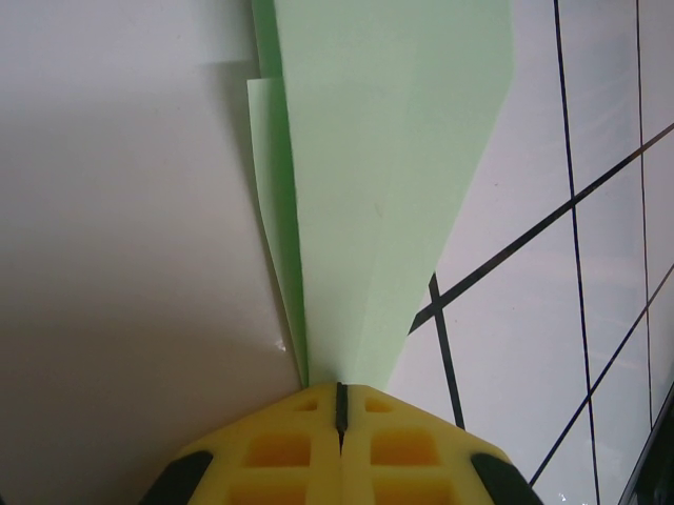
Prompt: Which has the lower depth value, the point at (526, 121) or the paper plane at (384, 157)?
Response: The paper plane at (384, 157)

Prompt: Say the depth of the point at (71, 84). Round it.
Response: 6 centimeters

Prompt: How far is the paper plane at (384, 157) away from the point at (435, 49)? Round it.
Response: 4 centimeters

